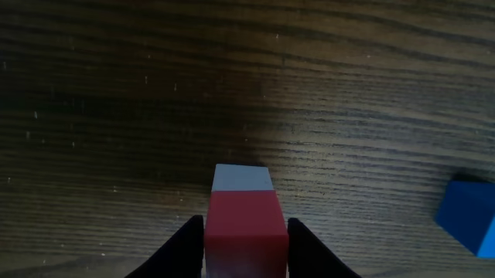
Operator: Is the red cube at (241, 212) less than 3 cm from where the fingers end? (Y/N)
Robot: Y.
